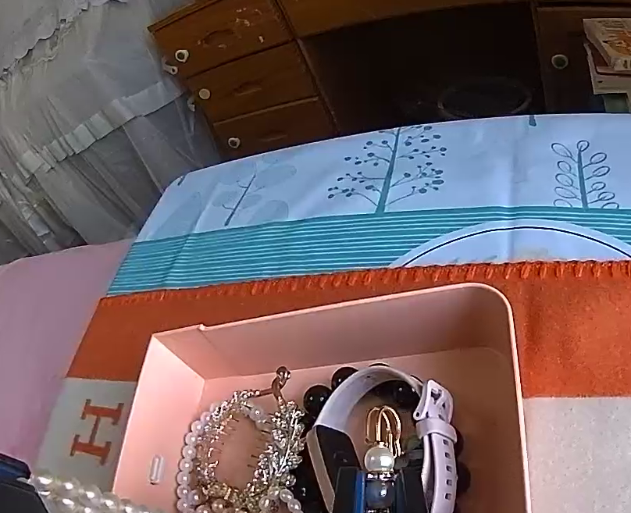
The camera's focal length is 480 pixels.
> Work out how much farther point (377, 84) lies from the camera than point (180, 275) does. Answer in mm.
approx. 864 mm
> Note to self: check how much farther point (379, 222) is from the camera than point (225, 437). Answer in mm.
approx. 72 mm
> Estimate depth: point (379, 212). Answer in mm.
approx. 311 mm
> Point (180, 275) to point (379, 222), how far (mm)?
approx. 157 mm
